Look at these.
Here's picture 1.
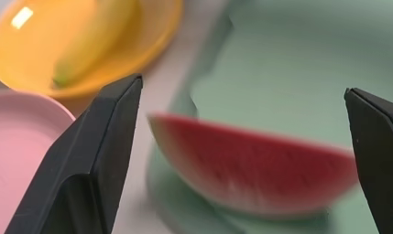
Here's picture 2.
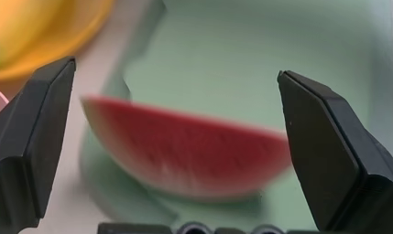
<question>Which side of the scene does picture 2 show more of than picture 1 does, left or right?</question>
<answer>right</answer>
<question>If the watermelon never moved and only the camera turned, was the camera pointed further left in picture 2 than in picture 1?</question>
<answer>no</answer>
